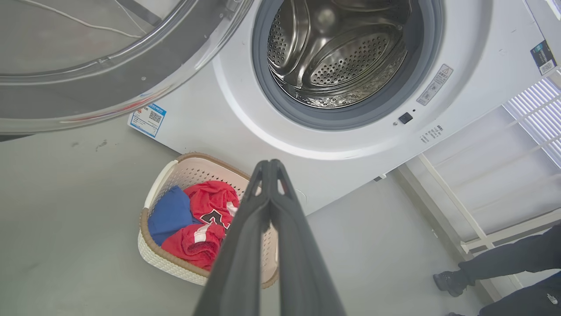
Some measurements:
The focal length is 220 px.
distance from camera to the surface at <376, 225>: 1100mm
lens-to-surface at <178, 215> distance: 467mm
est. distance the surface at <363, 219> to the surface at <185, 155>: 917mm
the surface at <432, 26> vs the surface at <292, 136> closest: The surface at <432, 26>
camera-to-surface at <185, 155> distance: 466mm
